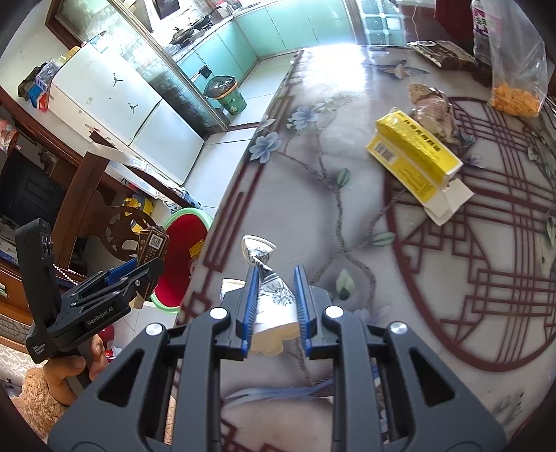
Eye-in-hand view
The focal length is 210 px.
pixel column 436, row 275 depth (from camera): 17 centimetres
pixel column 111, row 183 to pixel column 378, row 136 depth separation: 129 centimetres
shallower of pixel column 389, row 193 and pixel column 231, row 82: pixel column 389, row 193
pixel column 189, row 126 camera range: 172 centimetres
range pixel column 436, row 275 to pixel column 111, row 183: 223 centimetres
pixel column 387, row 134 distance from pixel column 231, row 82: 182 centimetres
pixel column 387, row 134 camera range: 22 centimetres
